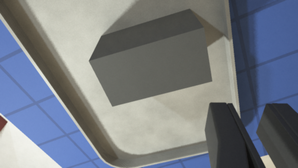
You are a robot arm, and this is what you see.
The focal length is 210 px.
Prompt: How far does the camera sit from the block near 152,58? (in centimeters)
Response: About 14.9 cm.

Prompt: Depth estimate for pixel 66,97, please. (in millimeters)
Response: Its depth is about 226 mm.

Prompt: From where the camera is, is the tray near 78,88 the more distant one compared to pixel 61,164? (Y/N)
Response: N

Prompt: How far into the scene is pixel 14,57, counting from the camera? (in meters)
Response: About 0.207 m.

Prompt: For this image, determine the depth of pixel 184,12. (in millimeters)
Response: Depth: 175 mm.

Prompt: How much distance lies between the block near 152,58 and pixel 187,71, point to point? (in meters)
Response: Around 0.029 m.

